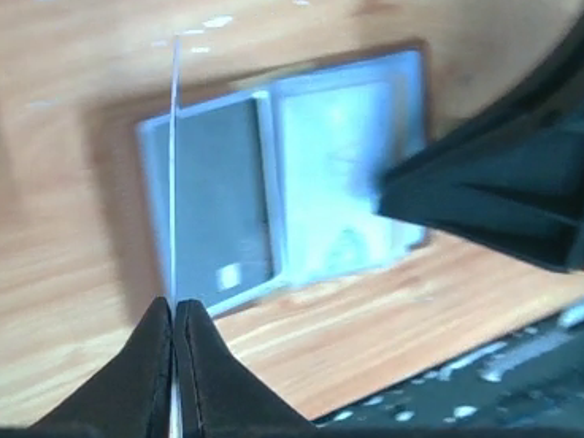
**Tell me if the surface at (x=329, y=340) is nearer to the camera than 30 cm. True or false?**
False

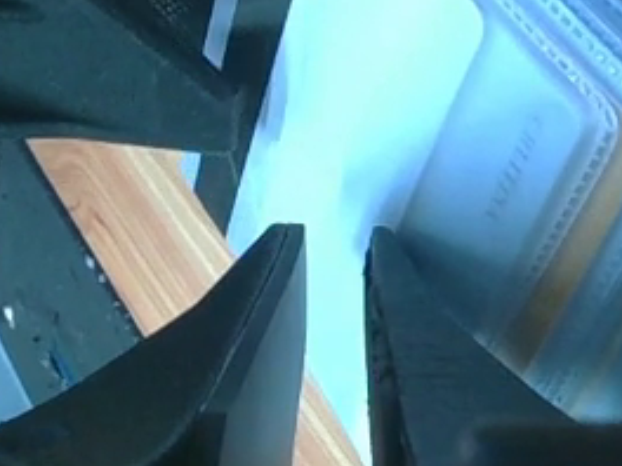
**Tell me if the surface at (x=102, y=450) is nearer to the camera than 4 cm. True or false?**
False

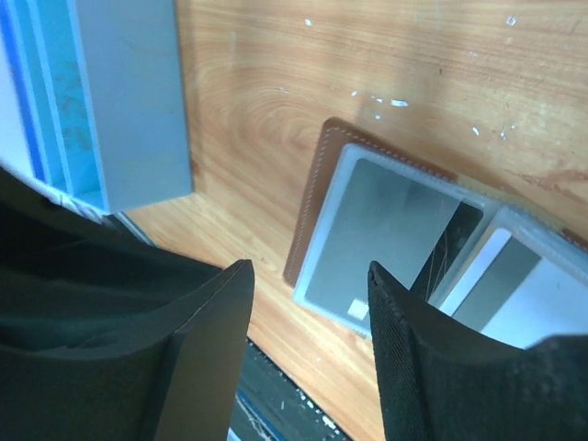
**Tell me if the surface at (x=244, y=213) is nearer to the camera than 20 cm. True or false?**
False

